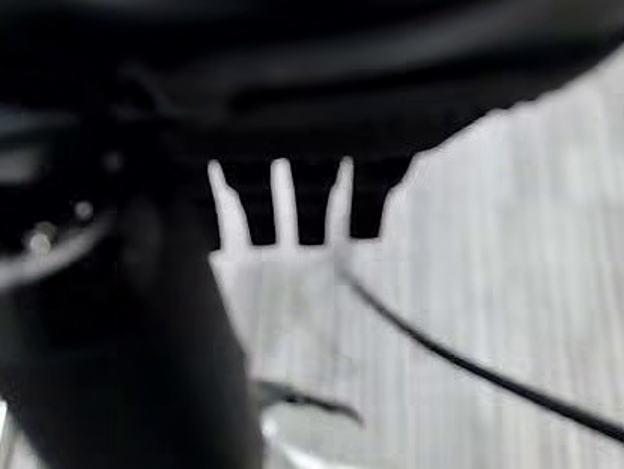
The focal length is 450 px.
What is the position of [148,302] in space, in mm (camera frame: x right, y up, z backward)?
(-24, -10, -65)

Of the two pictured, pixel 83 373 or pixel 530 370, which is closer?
pixel 83 373

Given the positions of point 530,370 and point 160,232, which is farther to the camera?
point 530,370

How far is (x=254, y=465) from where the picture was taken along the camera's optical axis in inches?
4.00

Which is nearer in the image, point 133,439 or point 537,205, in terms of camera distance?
point 133,439

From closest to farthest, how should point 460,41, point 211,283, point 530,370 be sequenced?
point 460,41 < point 211,283 < point 530,370

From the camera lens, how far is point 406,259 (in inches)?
25.14

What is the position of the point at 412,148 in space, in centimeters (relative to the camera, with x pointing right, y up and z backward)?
(1.7, 1.5, -7.9)

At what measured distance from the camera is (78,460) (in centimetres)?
7.5

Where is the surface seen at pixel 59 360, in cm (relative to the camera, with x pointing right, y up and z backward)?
(-3.5, -1.7, -6.1)

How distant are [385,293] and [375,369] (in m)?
0.104

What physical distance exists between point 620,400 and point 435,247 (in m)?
0.287

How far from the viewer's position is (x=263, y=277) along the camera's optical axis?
673mm

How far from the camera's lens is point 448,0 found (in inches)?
1.96

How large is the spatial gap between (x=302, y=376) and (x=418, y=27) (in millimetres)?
607

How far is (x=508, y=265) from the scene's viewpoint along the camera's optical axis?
2.009ft

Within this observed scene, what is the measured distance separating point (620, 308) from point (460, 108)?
2.086 ft

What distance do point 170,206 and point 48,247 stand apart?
0.017m

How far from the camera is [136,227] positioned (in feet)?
0.209

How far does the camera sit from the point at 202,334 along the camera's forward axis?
78mm

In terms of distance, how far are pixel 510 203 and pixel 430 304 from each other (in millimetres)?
180

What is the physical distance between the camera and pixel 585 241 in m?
0.603

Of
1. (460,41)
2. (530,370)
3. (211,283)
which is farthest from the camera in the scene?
(530,370)
